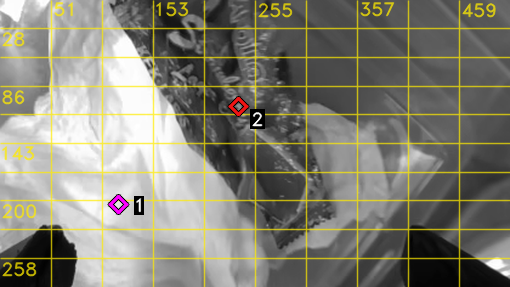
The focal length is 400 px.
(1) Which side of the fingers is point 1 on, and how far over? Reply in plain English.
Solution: 4.5 cm to the left.
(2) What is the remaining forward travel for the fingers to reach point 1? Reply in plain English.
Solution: Close to 4.7 cm.
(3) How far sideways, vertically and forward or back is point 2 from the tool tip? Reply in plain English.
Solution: You'd move 0.1 cm to the right, 0.9 cm up and 5.8 cm forward.
